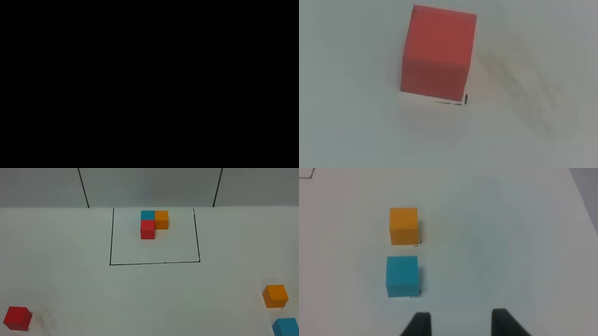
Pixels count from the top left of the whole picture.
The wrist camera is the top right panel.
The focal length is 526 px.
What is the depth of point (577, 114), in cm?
35.6
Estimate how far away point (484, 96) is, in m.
0.364
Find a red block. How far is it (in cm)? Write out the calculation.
Location: (440, 53)
Opposite edges: (430, 97), (444, 9)
Apparent span = sqrt((444 - 430)**2 + (97 - 9)**2) = 89 px
True span ~ 6.1 cm
Depth = focal length * true span / apparent span = 526 * 6.1 / 89 = 36.1 cm
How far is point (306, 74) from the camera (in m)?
0.375
